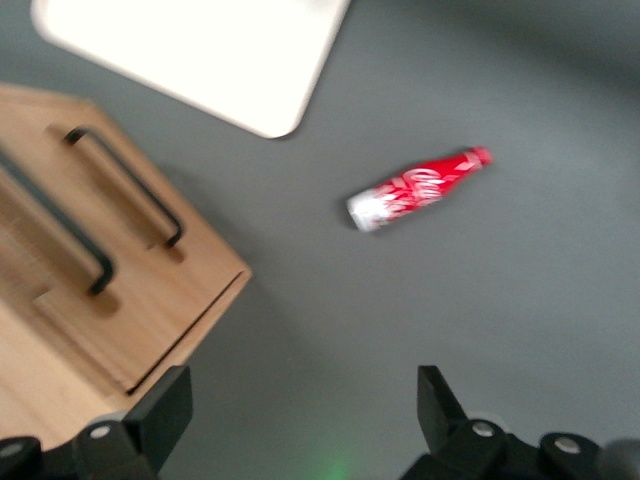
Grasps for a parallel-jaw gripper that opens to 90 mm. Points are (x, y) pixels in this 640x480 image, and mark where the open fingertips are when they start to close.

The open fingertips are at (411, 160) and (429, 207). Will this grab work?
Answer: Yes

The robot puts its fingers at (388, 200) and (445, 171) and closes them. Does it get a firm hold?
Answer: No

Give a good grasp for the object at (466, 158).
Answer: [[409, 160], [429, 207]]

